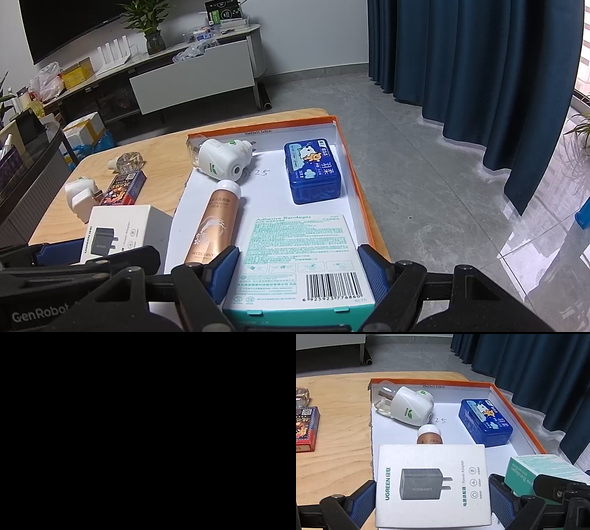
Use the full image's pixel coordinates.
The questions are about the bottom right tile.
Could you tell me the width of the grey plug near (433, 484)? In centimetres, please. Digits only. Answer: 2.7
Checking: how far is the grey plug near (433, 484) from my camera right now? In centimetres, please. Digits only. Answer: 14.1
